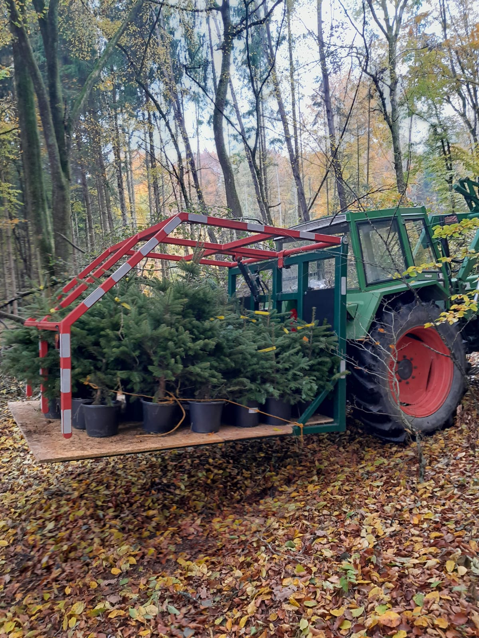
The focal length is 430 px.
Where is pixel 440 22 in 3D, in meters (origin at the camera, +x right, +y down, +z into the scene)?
(5.69, -8.39, 12.03)

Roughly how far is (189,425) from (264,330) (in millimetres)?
1039

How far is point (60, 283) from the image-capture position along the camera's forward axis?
5805 mm

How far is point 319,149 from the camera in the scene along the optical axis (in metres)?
14.5

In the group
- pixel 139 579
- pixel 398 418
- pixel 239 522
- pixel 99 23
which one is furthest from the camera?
pixel 99 23

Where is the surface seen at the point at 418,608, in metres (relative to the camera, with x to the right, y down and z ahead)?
(0.89, 1.44, 2.12)

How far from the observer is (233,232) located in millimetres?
12273

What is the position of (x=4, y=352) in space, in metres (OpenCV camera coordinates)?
(-1.91, 0.27, 3.45)

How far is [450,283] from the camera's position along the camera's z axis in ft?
16.1

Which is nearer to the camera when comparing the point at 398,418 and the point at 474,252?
the point at 474,252

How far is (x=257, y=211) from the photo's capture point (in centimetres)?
2561

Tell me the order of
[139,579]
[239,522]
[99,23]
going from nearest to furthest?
1. [139,579]
2. [239,522]
3. [99,23]

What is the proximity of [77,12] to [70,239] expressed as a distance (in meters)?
7.06

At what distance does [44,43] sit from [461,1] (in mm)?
11172

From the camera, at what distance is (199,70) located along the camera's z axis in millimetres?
13539

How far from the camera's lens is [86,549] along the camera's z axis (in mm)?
3098

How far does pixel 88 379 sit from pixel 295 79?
12.6 meters

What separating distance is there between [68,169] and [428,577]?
904 cm

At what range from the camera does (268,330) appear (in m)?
3.83

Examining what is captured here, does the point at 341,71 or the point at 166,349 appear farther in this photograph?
the point at 341,71

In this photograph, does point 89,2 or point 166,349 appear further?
point 89,2

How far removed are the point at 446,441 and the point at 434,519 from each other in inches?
56.3

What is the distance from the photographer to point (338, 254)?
3766 millimetres
